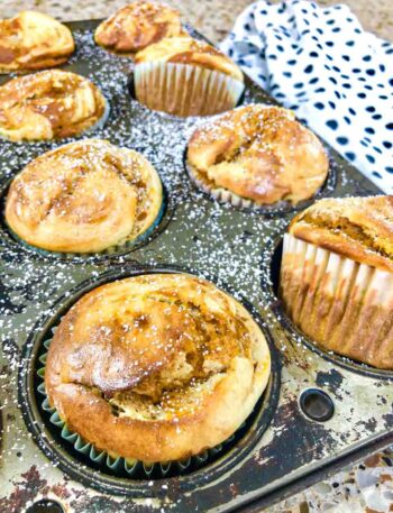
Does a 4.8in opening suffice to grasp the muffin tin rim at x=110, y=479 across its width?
yes
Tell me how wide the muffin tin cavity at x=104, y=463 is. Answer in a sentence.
From the image, the width of the muffin tin cavity at x=104, y=463 is estimated at 3in.
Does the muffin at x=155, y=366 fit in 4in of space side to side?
yes
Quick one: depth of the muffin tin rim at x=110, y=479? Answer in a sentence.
In this image, the depth of the muffin tin rim at x=110, y=479 is roughly 9in.
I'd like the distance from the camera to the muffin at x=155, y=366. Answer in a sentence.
The muffin at x=155, y=366 sits 10in from the camera.
